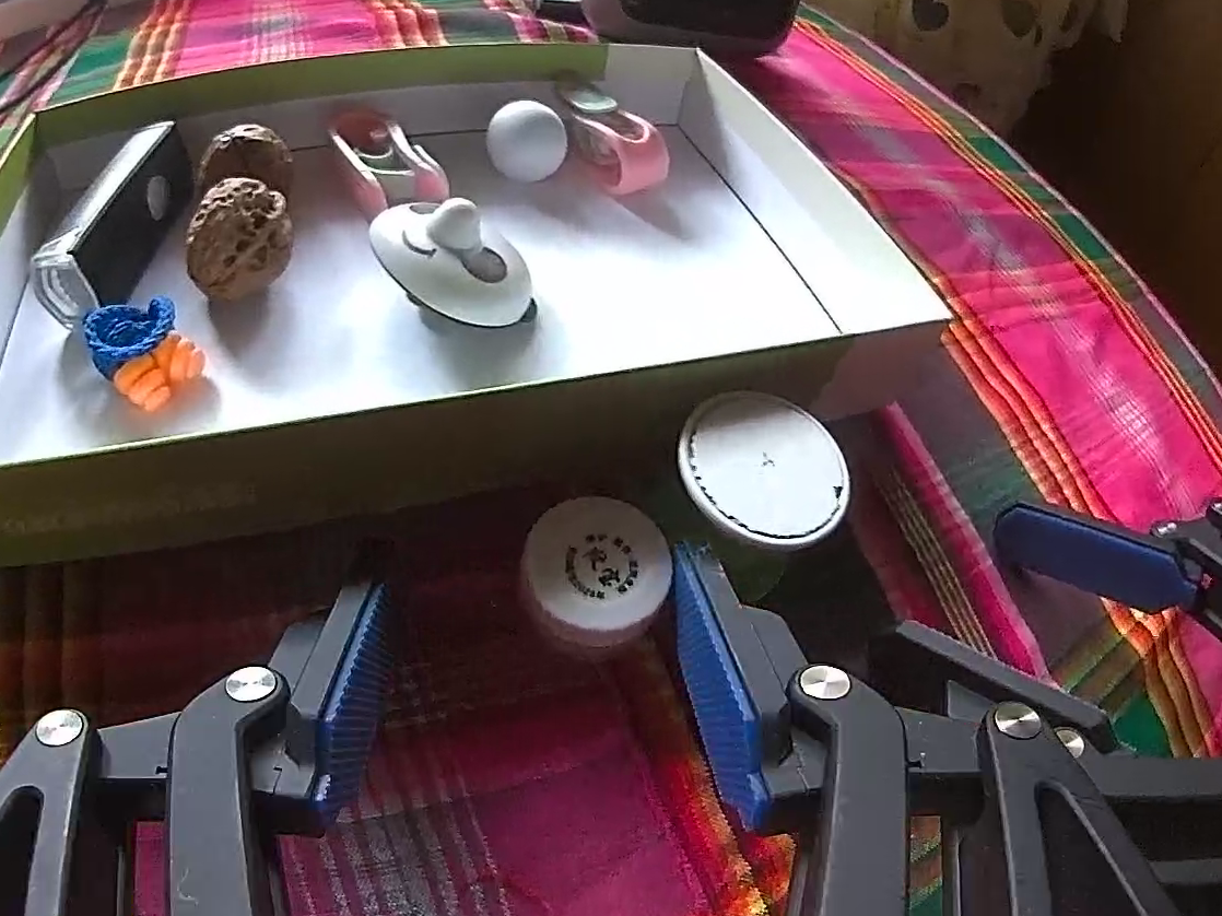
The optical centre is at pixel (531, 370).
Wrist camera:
> Locate the white knobbed lid in 3D relative to the camera. Output x, y, z in cm, where the axes are x right, y down, z forward.
(-1.8, -2.6, 15.2)
> Where in 3D space is the small white jar, relative to the camera? Use the camera axes x right, y down, z forward and give the answer in cm.
(1.0, 3.3, 11.4)
> I need the 3D location of the white ball in the camera's coordinate frame (x right, y down, z forward). What is it in cm?
(-0.2, -7.5, 20.0)
> Please provide the camera-relative position of the blue-orange toy as an (x, y, z) triple in cm, using the convention x right, y down, z forward.
(-8.4, -0.6, 12.7)
